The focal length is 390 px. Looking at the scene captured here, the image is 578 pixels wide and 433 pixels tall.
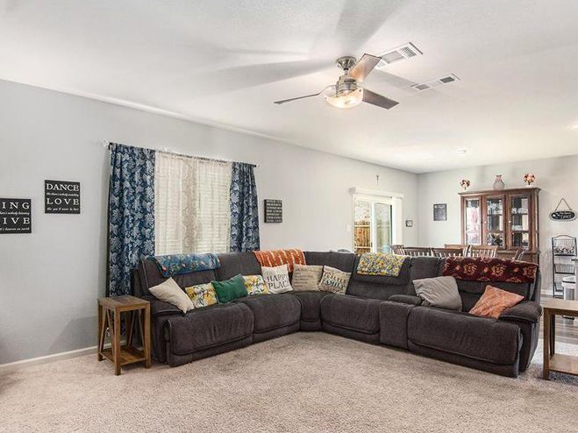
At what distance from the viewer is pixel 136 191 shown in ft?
14.0

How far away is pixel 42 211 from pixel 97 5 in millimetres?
2171

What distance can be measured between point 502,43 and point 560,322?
4.30 metres

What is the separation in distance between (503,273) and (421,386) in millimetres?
1651

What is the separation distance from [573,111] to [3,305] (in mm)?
6438

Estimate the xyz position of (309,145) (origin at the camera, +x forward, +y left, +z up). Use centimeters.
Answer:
(655, -32, 117)

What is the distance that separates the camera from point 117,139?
4.27 meters

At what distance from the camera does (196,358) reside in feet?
12.1

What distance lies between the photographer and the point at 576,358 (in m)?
3.63

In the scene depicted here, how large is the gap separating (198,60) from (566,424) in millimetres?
3729

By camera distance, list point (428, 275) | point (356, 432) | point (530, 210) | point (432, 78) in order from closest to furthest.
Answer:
point (356, 432)
point (432, 78)
point (428, 275)
point (530, 210)

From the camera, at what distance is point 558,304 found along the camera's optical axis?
11.5ft

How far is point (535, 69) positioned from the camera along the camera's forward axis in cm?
356

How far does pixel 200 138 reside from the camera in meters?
5.07

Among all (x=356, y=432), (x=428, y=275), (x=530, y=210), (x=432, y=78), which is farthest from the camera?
(x=530, y=210)

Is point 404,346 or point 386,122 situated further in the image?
point 386,122

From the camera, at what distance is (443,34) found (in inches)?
114

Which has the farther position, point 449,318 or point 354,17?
point 449,318

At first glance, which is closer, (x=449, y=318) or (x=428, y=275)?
(x=449, y=318)

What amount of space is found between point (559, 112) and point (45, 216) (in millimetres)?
5835

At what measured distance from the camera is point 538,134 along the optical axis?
19.4 feet

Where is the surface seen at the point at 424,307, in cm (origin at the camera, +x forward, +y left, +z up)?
(416, -141, -95)

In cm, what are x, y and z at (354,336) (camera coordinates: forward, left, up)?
(448, -74, -136)
